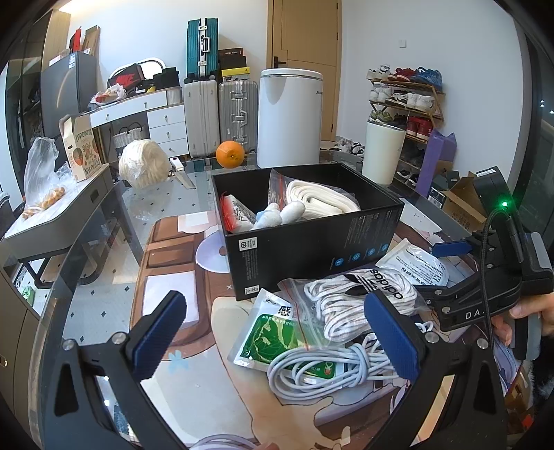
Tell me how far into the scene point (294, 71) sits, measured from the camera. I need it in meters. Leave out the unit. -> 0.316
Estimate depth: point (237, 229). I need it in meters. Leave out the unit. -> 0.192
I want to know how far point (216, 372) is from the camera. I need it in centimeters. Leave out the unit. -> 12.6
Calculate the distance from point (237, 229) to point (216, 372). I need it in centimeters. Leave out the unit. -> 12.4
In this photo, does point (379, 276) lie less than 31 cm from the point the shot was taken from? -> yes
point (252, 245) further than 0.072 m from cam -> yes
